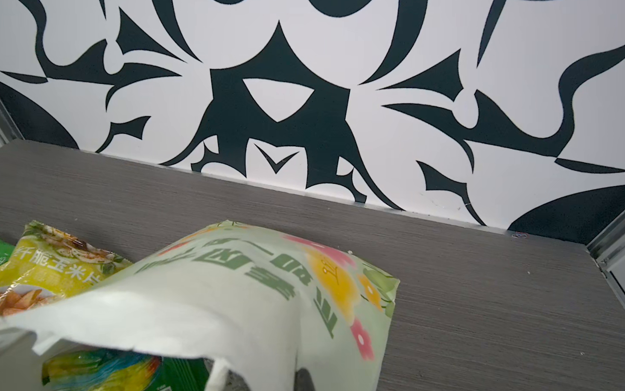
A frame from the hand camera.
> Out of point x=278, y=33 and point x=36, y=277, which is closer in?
point x=36, y=277
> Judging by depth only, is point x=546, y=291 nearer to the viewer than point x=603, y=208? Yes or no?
yes
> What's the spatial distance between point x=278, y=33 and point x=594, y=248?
~64.0 centimeters
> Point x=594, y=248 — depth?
~53.1 centimeters
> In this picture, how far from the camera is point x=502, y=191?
~51.2 centimeters
